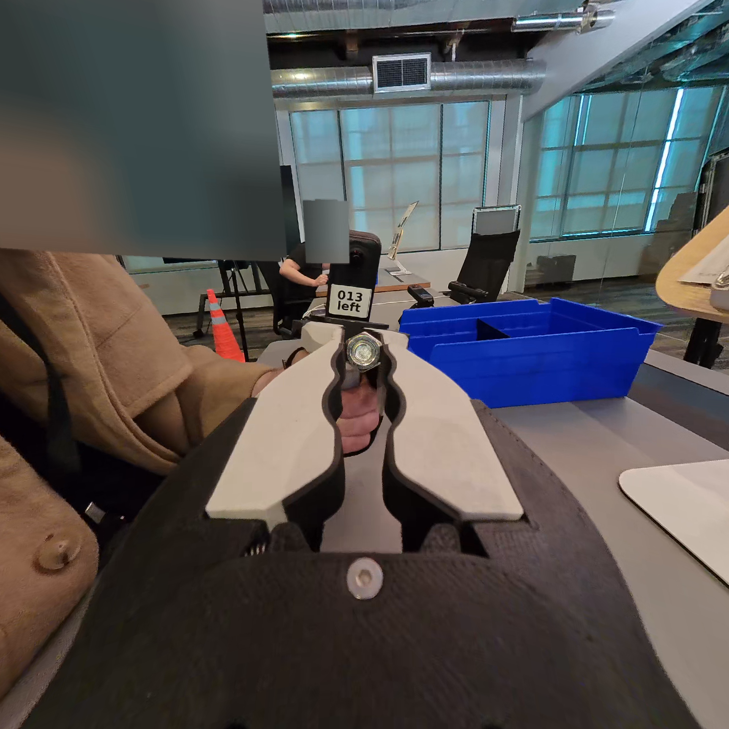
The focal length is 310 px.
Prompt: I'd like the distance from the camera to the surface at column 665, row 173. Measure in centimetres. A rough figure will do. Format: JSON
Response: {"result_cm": 468}

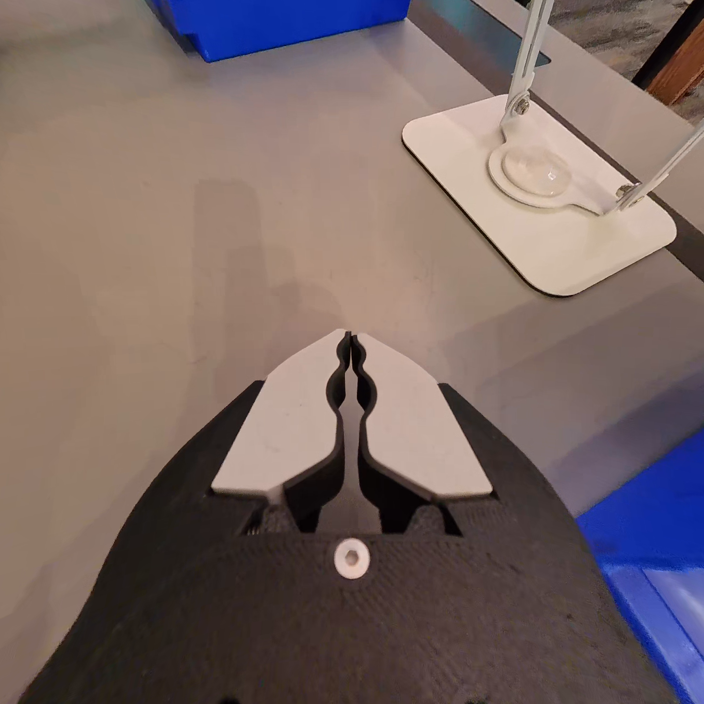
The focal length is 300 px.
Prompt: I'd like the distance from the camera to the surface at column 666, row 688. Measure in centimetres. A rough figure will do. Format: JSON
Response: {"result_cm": 4}

